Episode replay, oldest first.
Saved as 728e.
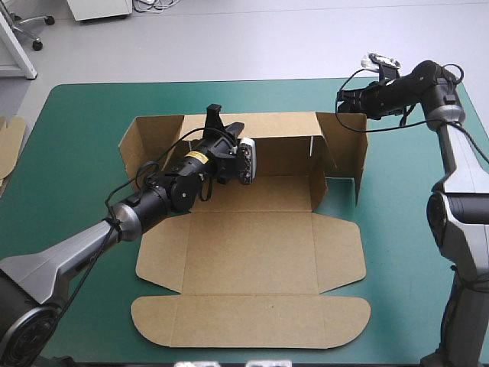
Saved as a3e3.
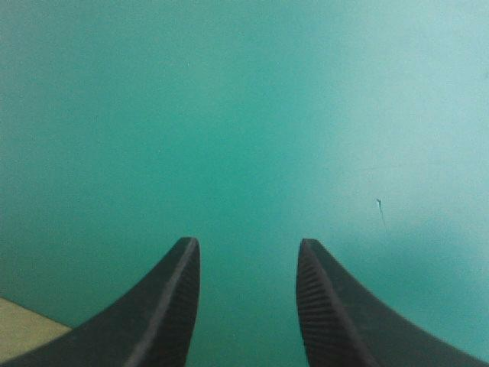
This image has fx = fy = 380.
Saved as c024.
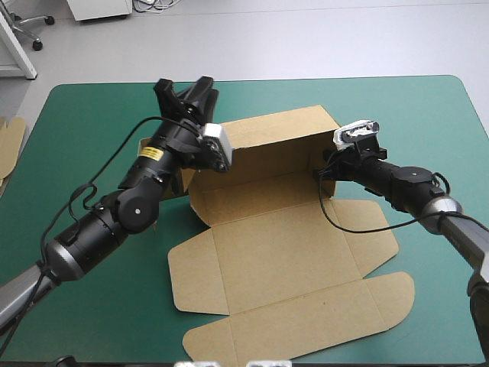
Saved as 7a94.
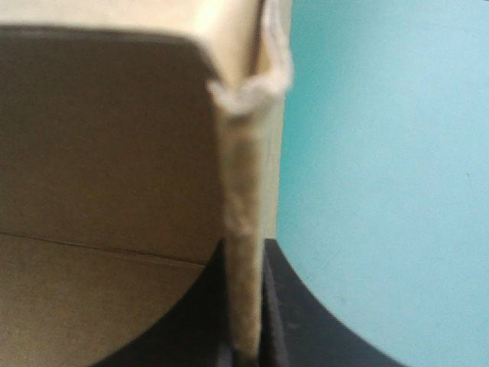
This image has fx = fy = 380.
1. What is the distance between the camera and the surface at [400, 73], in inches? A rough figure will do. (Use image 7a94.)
12 in
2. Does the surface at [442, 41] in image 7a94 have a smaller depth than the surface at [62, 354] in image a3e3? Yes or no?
no
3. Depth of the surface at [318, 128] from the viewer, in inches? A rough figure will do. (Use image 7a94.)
11 in
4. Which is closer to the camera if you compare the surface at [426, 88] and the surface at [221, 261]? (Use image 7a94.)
the surface at [221, 261]
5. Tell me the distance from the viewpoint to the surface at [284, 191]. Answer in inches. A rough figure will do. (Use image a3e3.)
10 in
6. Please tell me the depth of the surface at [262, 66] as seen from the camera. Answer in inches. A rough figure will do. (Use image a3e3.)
11 in
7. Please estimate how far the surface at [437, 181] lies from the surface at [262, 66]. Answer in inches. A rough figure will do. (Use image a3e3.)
5 in
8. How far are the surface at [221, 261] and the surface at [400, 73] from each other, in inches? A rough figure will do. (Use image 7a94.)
11 in
